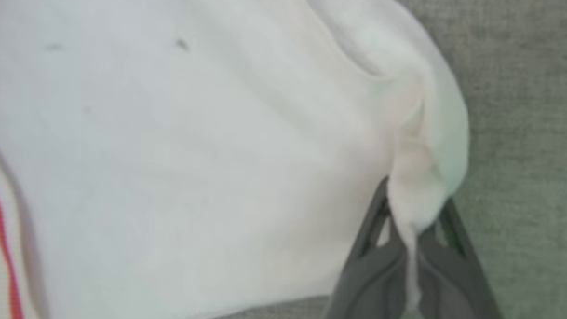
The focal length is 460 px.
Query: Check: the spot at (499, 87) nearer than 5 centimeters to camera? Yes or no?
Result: No.
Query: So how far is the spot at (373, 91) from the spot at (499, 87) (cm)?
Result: 2.7 centimeters.
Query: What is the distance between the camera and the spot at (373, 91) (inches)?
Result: 3.7 inches.
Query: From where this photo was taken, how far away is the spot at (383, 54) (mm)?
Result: 92 millimeters.
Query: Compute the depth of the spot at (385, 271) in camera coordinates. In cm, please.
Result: 7.4 centimeters.
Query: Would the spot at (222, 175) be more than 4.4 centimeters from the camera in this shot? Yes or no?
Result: Yes.
